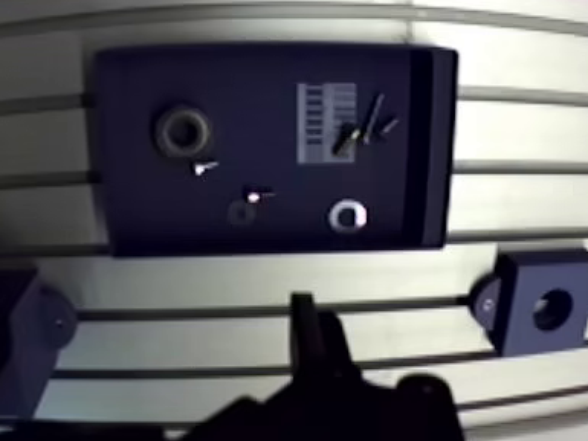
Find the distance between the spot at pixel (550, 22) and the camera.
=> 360mm
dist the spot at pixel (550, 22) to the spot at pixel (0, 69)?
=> 364mm
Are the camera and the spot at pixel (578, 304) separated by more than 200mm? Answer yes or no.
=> yes
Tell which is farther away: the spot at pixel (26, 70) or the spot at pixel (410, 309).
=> the spot at pixel (410, 309)
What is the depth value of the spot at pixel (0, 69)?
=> 326mm
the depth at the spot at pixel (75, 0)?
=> 318mm
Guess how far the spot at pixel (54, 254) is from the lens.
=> 375mm
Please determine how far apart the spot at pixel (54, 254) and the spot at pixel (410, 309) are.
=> 253mm
